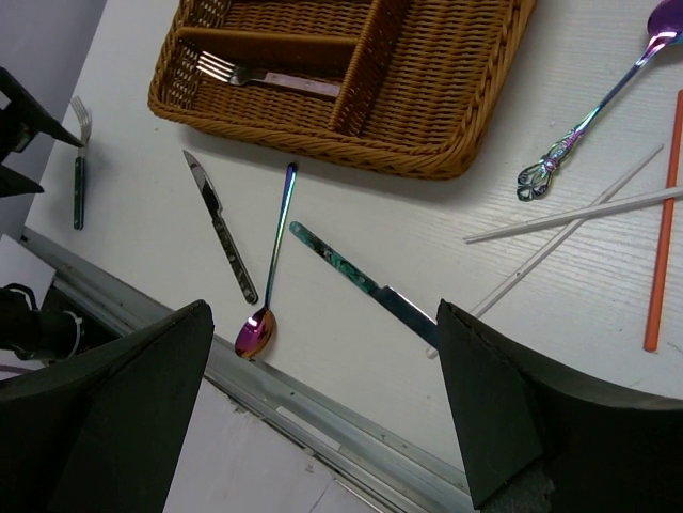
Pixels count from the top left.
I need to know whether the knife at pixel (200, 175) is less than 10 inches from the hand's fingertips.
No.
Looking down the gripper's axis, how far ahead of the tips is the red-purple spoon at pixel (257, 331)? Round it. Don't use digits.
Five inches.
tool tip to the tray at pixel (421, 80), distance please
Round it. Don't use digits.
Twelve inches.
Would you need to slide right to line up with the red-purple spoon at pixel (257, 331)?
No.
